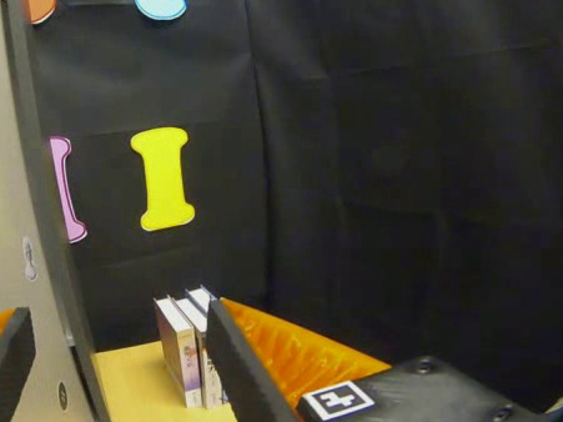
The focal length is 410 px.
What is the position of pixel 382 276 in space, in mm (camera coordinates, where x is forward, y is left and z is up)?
(1030, -278, -198)

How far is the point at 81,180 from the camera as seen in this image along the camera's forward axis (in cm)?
91.0

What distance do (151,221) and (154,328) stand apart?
0.389 meters

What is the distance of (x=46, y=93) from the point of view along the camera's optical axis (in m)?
0.807

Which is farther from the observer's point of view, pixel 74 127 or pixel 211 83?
pixel 211 83

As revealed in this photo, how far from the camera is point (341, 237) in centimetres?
112.8

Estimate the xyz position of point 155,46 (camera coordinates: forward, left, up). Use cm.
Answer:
(95.6, 32.2, 50.6)

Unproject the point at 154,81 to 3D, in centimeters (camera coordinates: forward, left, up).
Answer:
(97.3, 33.1, 39.3)

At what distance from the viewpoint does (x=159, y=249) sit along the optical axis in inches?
42.61

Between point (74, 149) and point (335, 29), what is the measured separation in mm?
764

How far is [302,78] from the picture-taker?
1082mm

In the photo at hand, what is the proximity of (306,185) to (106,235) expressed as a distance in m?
0.588

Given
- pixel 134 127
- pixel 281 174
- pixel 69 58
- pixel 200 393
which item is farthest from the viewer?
pixel 281 174

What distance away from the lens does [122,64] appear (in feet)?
2.989

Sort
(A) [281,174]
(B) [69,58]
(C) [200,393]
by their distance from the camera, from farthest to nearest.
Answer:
(A) [281,174] → (B) [69,58] → (C) [200,393]

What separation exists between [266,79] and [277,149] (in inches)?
9.43

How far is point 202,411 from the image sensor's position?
0.649 meters

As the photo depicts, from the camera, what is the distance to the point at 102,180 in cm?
94.4

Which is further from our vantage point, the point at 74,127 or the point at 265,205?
the point at 265,205

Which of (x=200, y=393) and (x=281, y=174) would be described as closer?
(x=200, y=393)

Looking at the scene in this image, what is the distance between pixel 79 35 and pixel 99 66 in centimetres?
11.2

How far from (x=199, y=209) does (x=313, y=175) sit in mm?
349

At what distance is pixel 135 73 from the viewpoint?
937 millimetres
